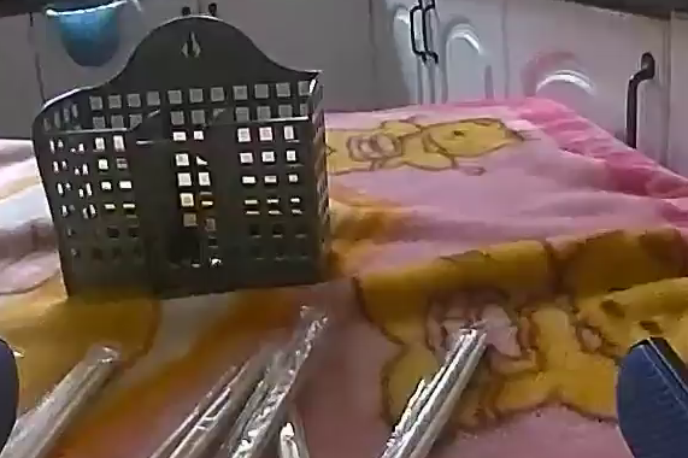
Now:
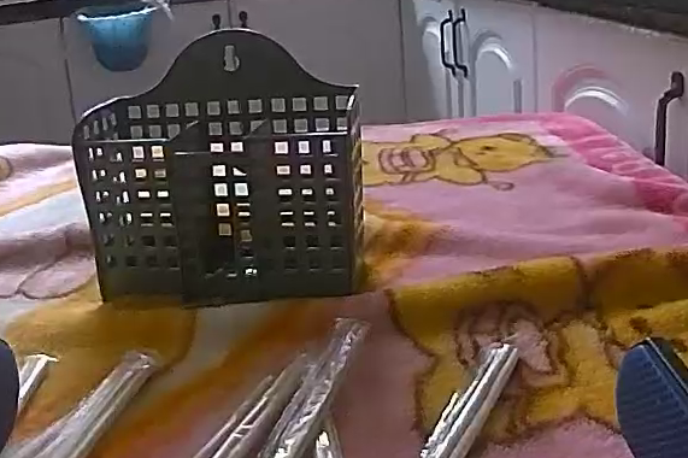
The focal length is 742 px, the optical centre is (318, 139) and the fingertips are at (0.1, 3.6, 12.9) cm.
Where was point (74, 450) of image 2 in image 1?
[36, 445]
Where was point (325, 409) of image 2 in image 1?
[290, 399]
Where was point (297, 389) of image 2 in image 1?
[260, 380]
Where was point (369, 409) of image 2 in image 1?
[335, 398]
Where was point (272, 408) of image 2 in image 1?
[236, 399]
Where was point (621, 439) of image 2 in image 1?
[595, 426]
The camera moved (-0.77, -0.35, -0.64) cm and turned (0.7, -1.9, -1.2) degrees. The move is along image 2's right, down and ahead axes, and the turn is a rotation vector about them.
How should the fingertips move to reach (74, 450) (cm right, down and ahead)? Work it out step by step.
Same point in image 1: (36, 445)
Lens distortion: too large to triangulate
Estimated depth ≈ 30.7 cm
Right of the camera ≈ -11.3 cm
Down from the camera ≈ 14.4 cm
From the fingertips = (right, down, depth) − fingertips = (-11.3, 14.4, 30.7) − (0.1, 3.6, 12.9) = (-11.4, 10.8, 17.8) cm
Between the fingers? no
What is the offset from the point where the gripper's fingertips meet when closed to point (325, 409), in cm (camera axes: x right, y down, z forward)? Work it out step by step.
Same point in image 1: (290, 399)
Lens distortion: too large to triangulate
Estimated depth ≈ 33.0 cm
Right of the camera ≈ 0.3 cm
Down from the camera ≈ 12.6 cm
From the fingertips = (right, down, depth) − fingertips = (0.3, 12.6, 33.0) − (0.1, 3.6, 12.9) = (0.2, 9.0, 20.1) cm
Between the fingers? no
